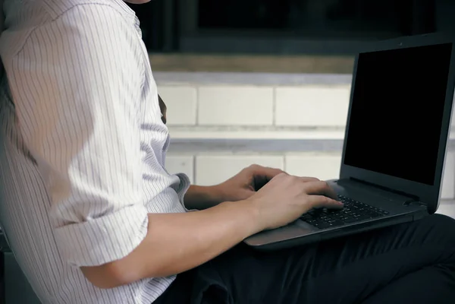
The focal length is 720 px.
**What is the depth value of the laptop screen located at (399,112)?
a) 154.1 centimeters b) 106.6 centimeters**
b)

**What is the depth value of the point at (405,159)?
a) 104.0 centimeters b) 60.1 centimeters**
a)

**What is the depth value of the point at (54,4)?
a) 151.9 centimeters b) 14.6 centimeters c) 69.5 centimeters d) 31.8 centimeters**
c)

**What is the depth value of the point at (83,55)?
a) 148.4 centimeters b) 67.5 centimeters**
b)

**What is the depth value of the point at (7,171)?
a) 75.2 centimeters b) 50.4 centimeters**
a)

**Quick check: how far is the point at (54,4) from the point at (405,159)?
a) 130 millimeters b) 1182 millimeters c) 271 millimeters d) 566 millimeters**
d)

